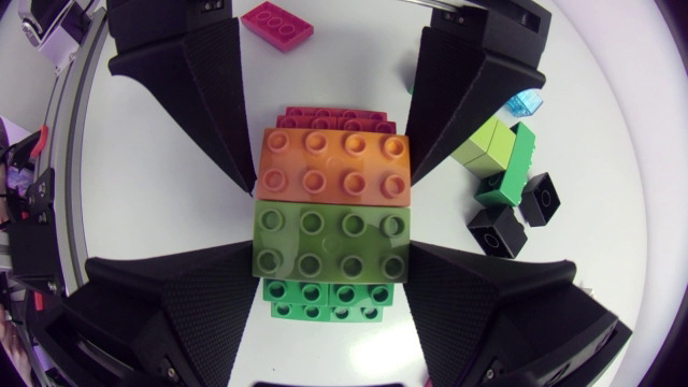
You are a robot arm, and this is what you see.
Euclidean distance the olive-green brick at column 331, row 242 to the magenta brick at column 277, row 26 (cm): 17.2
the magenta brick at column 277, row 26 depth (from camera) (cm): 16.7
depth at the olive-green brick at column 331, row 242 (cm): 9.9
